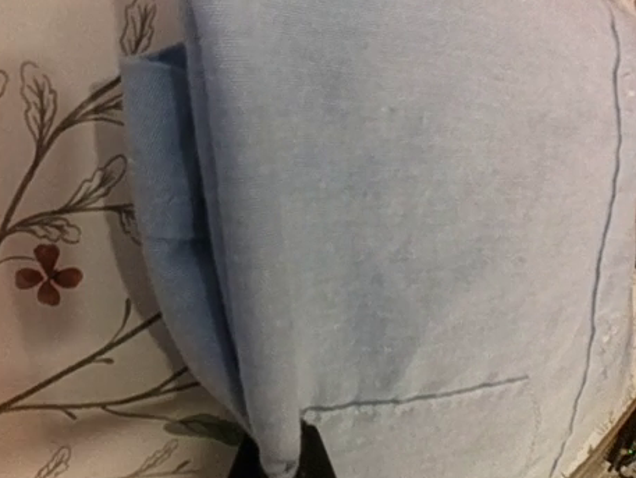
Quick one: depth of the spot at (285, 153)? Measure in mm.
It's 92 mm away.
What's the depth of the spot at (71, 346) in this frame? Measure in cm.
Around 8.6 cm.
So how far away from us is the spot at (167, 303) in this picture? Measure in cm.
The depth is 8.7 cm.
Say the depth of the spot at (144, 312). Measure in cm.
The depth is 9.4 cm.
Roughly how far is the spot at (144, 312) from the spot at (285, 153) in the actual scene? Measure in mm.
Around 44 mm, point to point.
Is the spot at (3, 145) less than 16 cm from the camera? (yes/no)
yes
